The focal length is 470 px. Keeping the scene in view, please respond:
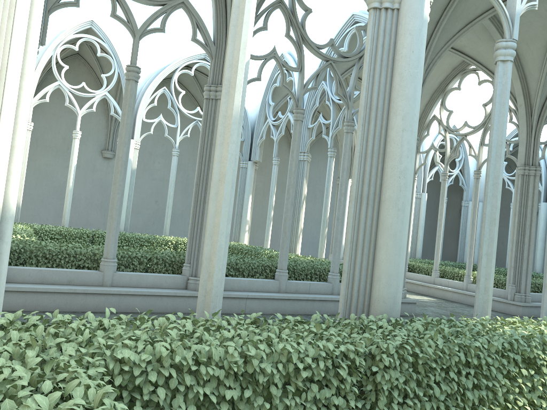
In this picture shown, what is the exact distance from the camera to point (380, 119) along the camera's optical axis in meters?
4.51

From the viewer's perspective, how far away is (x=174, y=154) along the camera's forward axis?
16961 mm

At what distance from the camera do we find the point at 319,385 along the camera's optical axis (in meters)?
3.11

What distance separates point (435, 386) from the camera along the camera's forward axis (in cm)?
347

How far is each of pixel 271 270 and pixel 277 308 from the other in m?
1.03

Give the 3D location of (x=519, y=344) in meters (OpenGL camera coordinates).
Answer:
(2.10, -1.19, -4.05)

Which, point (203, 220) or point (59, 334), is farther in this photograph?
point (203, 220)

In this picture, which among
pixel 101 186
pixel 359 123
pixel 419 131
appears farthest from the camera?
pixel 101 186

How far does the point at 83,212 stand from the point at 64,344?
18365 millimetres

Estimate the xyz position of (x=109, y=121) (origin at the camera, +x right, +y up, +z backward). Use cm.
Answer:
(-685, 346, -1975)

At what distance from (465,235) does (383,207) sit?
21.6 m

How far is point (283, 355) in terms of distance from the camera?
9.46 ft

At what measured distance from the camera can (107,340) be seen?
2.67 meters

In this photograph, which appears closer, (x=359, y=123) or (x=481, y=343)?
(x=481, y=343)

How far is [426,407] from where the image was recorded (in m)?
3.41

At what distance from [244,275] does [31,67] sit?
6933mm

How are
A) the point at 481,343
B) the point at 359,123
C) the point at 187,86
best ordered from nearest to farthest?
the point at 481,343 → the point at 359,123 → the point at 187,86

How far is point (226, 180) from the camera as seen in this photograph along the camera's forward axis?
3.79 m

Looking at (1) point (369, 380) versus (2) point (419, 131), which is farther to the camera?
(2) point (419, 131)

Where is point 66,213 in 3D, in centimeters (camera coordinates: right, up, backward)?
(-667, -28, -1526)

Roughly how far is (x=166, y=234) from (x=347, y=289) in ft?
43.3

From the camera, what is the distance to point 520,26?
1216 centimetres

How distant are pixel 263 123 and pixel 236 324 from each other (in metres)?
14.9
